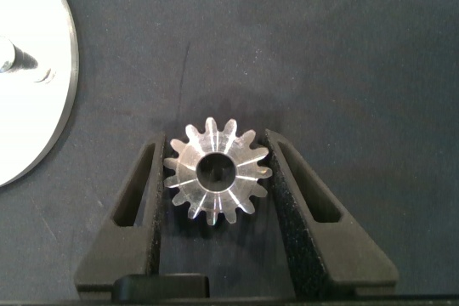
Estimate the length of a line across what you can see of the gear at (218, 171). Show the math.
Actual size ≈ 3.4 cm
Edge pixels: (218, 130), (218, 215)
Size in the image = 215 - 130 = 85 px
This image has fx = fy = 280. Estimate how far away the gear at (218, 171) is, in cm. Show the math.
Distance = focal length * actual size / size in the image = 280 * 3.4 / 85 = 11.2 cm
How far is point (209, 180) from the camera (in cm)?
11.5
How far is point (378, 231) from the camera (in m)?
0.124
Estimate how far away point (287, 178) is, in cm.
9.1
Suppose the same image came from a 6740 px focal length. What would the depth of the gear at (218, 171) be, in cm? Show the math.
Distance = focal length * actual size / size in the image = 6740 * 3.4 / 85 = 269.6 cm
